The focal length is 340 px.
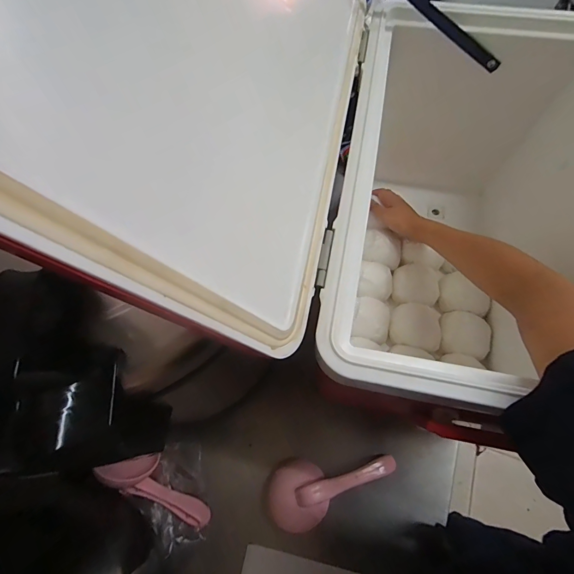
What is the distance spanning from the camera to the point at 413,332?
548 mm

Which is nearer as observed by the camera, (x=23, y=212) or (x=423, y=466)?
(x=23, y=212)

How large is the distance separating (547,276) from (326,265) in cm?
23.2

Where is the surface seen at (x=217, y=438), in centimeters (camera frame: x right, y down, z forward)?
(-11.4, 24.8, 55.3)

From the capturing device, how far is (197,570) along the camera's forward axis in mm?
527

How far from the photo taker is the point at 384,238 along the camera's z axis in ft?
1.94

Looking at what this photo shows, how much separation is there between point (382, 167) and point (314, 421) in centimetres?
50.7

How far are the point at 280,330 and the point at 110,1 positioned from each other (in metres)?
0.43

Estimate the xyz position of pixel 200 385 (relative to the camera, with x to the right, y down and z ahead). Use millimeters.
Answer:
(-146, 166, 569)

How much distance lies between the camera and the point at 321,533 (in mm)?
528

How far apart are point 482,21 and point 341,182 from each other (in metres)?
0.34

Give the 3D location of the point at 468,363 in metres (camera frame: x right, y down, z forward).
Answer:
(0.279, 0.118, 0.522)

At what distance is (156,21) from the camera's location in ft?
1.34

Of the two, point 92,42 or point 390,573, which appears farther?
point 390,573

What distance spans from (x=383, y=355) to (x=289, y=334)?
84mm

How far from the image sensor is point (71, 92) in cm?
40.0

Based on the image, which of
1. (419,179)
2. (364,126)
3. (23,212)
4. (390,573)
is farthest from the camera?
(419,179)

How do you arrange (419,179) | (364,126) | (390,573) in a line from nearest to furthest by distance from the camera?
(364,126) → (390,573) → (419,179)

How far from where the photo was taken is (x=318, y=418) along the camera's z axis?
0.61 m

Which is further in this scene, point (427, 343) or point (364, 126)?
point (427, 343)

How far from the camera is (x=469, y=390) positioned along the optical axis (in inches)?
10.10

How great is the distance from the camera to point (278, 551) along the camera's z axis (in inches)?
20.12

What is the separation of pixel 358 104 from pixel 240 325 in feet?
0.98
